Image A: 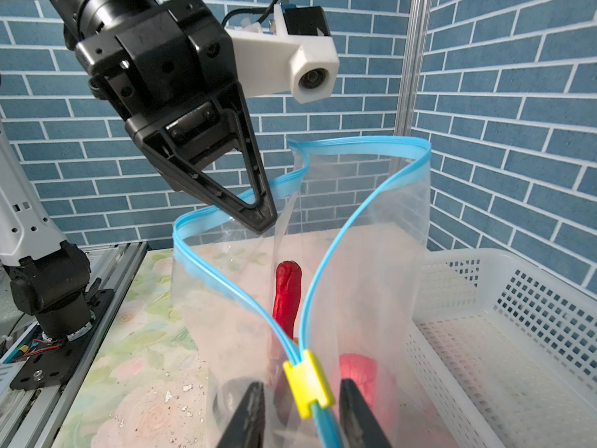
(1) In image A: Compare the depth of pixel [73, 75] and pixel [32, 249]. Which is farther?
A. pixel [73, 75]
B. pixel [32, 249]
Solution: A
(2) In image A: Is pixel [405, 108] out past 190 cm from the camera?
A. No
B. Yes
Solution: A
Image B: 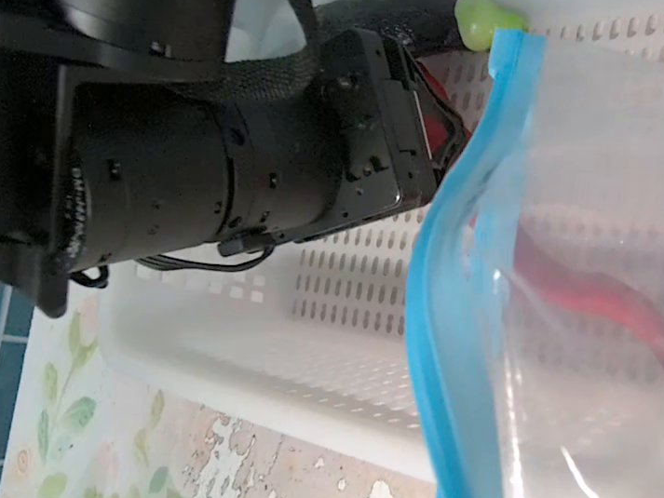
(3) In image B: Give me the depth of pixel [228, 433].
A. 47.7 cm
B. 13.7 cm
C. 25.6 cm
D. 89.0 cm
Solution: A
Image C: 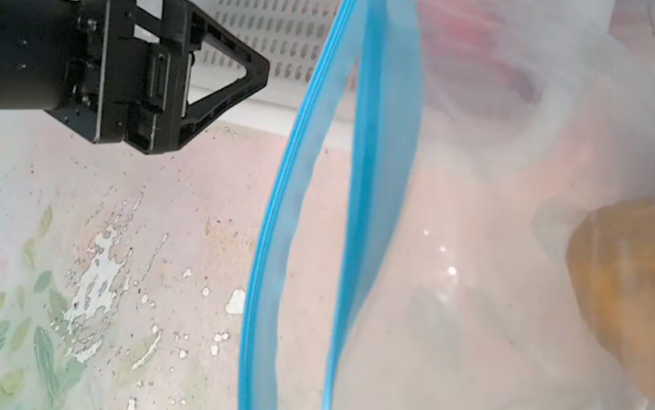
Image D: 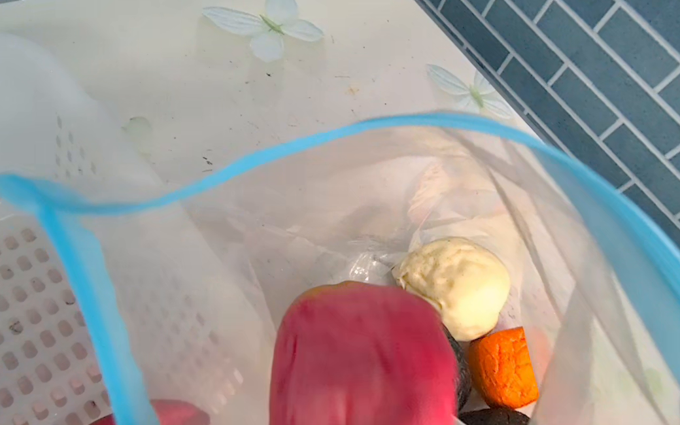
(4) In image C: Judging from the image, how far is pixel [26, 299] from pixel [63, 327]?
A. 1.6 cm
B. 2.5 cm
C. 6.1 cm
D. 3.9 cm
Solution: C
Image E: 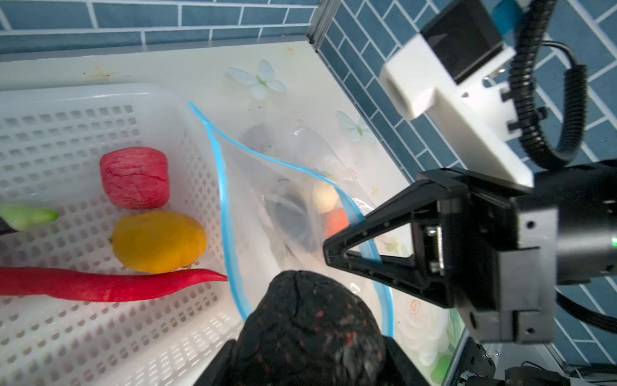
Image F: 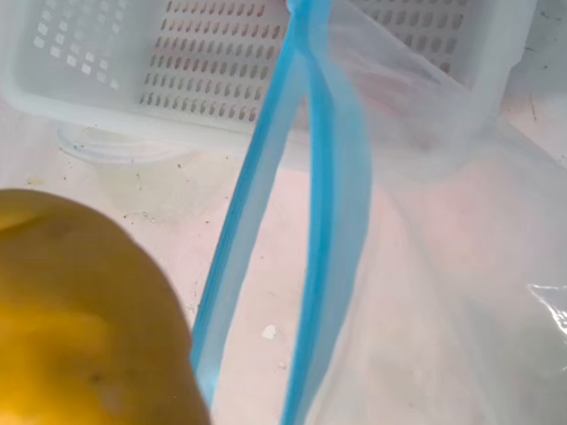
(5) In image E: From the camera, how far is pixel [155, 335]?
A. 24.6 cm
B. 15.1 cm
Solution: A
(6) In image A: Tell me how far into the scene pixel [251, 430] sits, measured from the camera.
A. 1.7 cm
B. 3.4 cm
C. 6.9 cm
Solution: C
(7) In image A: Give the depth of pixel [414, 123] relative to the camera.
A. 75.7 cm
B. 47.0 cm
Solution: A
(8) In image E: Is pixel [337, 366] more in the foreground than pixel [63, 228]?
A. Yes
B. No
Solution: A
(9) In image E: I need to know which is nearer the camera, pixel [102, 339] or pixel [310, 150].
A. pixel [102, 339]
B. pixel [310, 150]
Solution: A
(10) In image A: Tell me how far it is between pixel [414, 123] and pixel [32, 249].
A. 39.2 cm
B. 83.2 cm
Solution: B
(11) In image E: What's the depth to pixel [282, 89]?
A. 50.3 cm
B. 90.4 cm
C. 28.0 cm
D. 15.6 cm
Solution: A
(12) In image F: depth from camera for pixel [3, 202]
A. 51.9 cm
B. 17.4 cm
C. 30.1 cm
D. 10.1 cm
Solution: D
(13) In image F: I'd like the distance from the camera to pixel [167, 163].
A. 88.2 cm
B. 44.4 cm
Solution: B
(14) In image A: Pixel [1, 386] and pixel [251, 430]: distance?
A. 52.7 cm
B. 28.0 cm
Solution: A
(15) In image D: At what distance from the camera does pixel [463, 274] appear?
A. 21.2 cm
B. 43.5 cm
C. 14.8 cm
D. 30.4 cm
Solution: D
